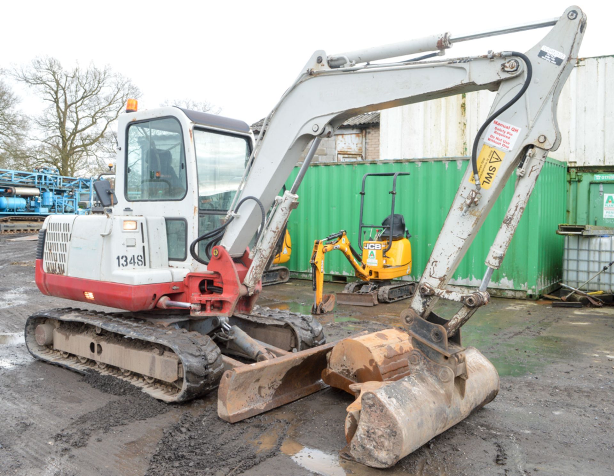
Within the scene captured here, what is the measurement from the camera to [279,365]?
4246mm

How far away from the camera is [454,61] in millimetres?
3439

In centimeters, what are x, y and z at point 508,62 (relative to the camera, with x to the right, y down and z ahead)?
(125, -109, 329)

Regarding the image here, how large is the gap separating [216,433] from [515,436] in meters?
2.17

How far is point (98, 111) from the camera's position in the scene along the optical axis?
1230 inches

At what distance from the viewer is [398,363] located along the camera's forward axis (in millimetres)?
4301

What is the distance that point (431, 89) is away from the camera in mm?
3543

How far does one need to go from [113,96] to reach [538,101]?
31859 mm

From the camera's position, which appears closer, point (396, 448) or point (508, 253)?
point (396, 448)

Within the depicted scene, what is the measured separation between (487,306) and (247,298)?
5.58 meters

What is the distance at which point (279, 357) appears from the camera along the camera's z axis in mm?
4289

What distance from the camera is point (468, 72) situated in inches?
134

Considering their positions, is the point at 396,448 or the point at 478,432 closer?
the point at 396,448

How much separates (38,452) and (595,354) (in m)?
5.75

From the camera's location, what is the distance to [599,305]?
930 centimetres

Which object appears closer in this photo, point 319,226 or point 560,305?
point 560,305

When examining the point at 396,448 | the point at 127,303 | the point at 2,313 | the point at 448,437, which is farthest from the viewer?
the point at 2,313

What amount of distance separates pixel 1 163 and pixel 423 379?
102 feet

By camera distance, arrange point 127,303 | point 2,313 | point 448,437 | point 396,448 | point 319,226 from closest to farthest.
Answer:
point 396,448, point 448,437, point 127,303, point 2,313, point 319,226

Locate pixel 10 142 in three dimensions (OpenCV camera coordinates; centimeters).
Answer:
(-1624, -525, 2900)

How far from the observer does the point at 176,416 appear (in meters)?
4.16

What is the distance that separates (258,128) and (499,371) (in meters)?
18.0

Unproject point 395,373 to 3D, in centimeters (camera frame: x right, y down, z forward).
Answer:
(71, 108, 424)
